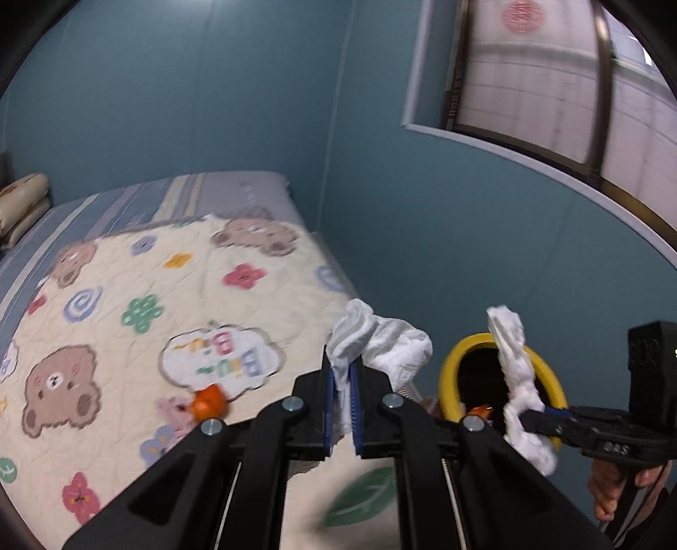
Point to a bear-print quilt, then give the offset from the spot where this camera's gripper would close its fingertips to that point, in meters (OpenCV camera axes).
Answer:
(127, 296), offset (-0.437, -0.017, 0.276)

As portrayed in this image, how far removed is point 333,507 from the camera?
210 millimetres

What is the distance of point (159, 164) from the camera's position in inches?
46.93

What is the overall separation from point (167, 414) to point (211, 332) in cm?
17.1

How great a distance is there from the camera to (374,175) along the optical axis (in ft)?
3.524

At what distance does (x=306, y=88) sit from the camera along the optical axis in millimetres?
1231

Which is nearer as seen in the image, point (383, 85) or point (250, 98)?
point (383, 85)

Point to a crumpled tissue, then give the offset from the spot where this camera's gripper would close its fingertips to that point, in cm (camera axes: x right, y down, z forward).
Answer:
(381,339), offset (2.1, -1.0, -0.6)

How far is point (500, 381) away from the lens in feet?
1.433

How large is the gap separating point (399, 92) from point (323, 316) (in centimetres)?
92.6

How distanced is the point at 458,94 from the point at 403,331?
104.0 cm

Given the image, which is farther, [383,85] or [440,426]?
[383,85]

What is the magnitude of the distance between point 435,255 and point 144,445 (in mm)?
852

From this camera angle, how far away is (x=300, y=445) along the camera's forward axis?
6.2 cm

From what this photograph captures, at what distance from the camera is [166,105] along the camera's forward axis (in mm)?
985

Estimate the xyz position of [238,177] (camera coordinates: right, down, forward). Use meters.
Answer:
(-0.553, -0.605, 1.264)

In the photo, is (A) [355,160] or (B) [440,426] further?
(A) [355,160]

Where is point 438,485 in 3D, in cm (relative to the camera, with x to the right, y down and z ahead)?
(2.3, 4.6, 4.5)

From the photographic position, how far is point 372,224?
44.90 inches
